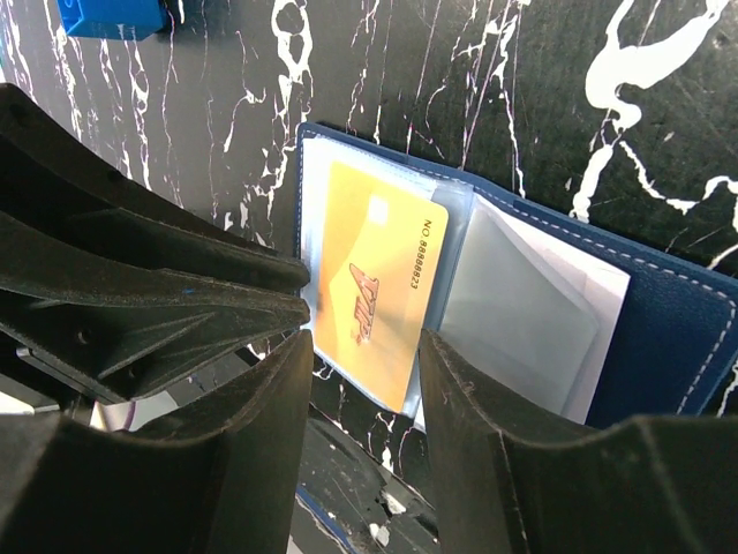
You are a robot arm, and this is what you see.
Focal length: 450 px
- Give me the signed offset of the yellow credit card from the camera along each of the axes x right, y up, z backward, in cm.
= (0.5, 1.5, -15.6)
